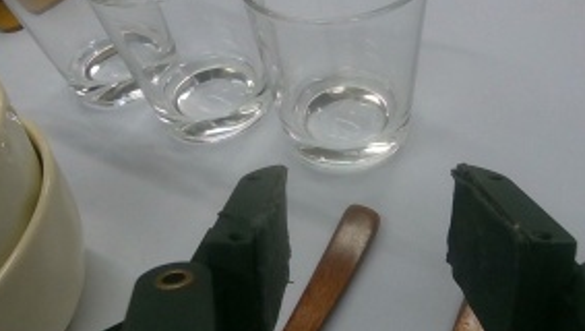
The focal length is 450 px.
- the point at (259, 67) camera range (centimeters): 22.2
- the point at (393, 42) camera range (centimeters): 16.2
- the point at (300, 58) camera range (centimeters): 16.6
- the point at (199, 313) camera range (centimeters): 6.2
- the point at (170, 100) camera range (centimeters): 22.1
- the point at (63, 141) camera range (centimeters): 26.0
